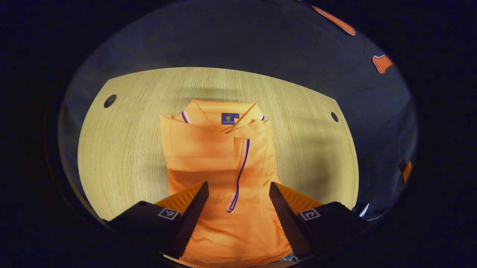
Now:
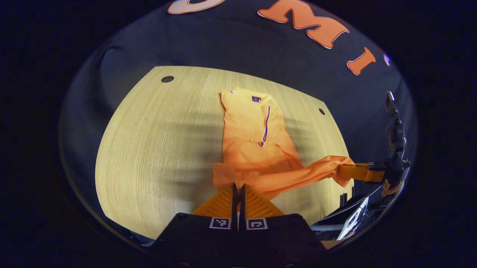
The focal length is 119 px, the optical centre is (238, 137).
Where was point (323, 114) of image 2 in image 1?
[336, 120]
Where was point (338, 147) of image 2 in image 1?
[349, 168]
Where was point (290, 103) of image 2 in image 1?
[289, 108]
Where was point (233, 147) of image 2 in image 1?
hidden
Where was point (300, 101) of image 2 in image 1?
[305, 100]
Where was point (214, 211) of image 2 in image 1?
on the gripper
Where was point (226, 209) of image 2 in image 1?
on the gripper
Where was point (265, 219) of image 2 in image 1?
on the gripper
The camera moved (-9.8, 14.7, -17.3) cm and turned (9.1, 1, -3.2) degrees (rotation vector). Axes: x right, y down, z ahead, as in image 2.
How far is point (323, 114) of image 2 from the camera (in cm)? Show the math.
In image 1: (336, 120)
Lens distortion: too large to triangulate
Depth ~ 57.4 cm
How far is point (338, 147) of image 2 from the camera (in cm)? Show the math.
In image 1: (349, 168)
Lens distortion: too large to triangulate
Depth ~ 44.8 cm
